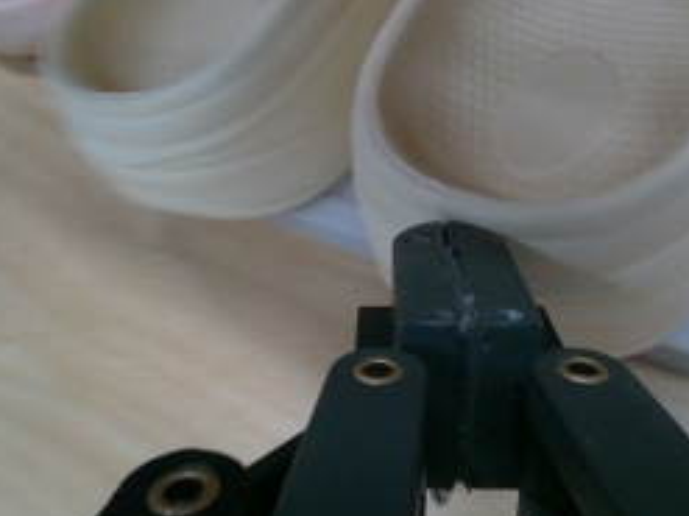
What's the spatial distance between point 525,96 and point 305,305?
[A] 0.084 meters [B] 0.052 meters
[A] 0.084 meters
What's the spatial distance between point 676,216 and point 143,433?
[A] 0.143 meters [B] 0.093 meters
[A] 0.143 meters
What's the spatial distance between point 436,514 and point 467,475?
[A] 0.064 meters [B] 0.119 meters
[A] 0.064 meters
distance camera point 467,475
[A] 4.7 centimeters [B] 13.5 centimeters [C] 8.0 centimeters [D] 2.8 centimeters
[C] 8.0 centimeters
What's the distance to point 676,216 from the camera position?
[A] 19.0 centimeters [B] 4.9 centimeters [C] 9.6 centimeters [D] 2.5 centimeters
[C] 9.6 centimeters
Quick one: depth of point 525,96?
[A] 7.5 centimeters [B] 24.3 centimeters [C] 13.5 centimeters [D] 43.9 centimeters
[C] 13.5 centimeters
